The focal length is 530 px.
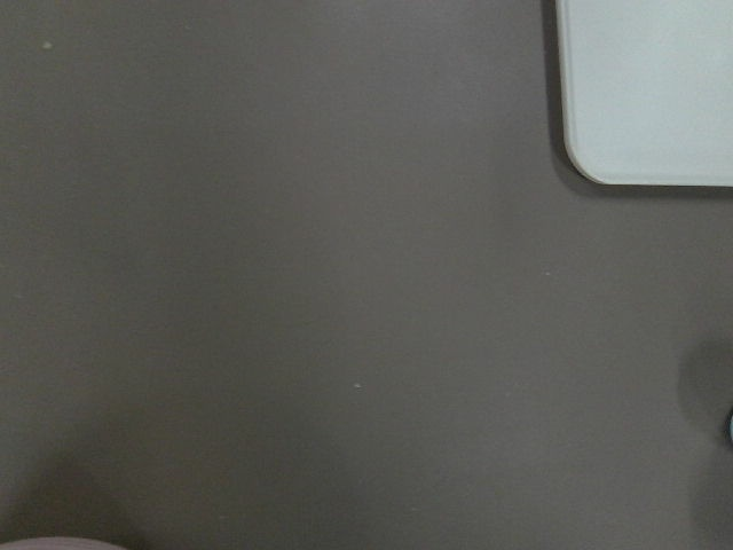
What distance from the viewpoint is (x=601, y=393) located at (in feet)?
1.31

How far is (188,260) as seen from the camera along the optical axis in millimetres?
330

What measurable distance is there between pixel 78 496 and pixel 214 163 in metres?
0.21

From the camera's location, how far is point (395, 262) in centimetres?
36.3

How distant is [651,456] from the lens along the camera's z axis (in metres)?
0.41

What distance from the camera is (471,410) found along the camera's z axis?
372mm

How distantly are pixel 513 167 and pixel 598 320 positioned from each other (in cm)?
13.1

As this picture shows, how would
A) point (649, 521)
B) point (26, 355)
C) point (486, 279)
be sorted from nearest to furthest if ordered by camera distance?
point (26, 355) < point (486, 279) < point (649, 521)

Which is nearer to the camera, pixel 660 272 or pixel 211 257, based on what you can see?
pixel 211 257

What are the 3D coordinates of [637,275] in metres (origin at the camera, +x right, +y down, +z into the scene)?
(0.208, -0.002, 0.409)

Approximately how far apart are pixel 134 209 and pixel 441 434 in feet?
0.81

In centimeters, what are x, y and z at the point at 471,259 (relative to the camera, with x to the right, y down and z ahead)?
(7.4, -1.3, 37.6)

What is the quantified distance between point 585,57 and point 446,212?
0.545 ft

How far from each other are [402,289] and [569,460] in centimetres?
17.9

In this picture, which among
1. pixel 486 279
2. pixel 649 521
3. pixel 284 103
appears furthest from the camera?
pixel 649 521

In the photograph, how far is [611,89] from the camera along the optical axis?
0.41 metres

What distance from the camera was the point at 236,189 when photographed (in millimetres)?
338

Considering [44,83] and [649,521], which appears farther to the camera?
[649,521]

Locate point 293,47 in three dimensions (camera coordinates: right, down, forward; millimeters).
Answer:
(-48, -152, 350)

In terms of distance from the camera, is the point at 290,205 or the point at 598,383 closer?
the point at 290,205

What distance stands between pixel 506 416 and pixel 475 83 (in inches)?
9.40

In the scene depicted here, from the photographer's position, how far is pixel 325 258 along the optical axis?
1.152 ft

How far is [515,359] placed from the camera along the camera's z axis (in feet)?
1.25
